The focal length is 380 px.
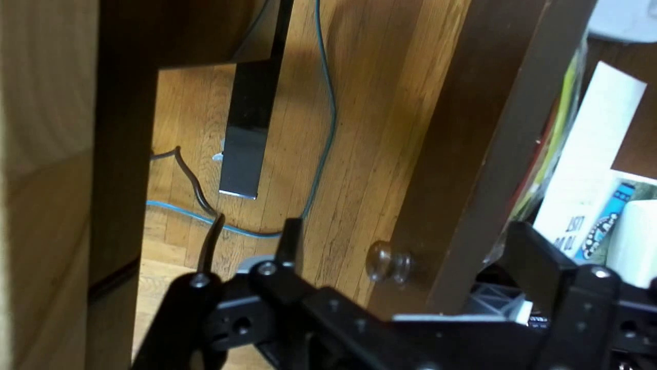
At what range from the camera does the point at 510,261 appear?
15.4 cm

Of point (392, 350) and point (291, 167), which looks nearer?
point (392, 350)

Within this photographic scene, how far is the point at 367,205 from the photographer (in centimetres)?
86.9

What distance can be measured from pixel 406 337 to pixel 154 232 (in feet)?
2.97

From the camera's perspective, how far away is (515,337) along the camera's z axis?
89 millimetres

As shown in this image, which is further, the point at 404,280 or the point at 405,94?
the point at 405,94

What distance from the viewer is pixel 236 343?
116 mm

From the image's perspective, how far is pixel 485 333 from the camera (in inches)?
3.57

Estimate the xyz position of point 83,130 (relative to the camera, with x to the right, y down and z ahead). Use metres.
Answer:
(-0.057, -0.013, 0.088)

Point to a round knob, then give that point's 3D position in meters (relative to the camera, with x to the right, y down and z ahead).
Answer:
(382,262), at (0.032, 0.048, 0.238)

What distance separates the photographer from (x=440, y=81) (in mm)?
779

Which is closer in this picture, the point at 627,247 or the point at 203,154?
the point at 627,247

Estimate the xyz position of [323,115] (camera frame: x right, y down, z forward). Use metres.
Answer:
(-0.018, -0.149, 0.795)

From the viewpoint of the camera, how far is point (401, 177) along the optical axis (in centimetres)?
84.8

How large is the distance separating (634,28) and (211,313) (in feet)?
0.84

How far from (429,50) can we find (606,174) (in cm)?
57.6

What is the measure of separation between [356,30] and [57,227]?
0.74 meters

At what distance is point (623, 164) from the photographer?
0.815 feet
